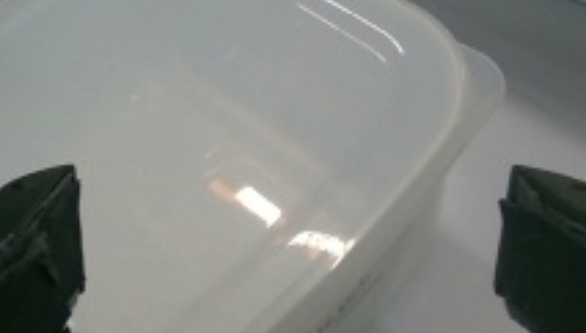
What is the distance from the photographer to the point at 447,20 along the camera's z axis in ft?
0.708

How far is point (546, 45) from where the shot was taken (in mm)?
203

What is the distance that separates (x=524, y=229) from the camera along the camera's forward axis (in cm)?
9.6

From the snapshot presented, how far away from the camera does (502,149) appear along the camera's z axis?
18.5cm

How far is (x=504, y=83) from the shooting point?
19.5cm

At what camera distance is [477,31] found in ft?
0.691

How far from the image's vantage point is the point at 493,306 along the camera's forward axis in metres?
0.161

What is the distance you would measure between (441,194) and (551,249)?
0.092 meters

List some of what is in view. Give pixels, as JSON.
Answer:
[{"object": "container", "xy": [207, 155]}]

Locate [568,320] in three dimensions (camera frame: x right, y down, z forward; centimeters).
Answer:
(3.8, 2.1, 8.6)

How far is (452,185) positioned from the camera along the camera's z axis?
0.182 m

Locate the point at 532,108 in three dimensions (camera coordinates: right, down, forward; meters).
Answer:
(0.073, -0.018, 0.191)
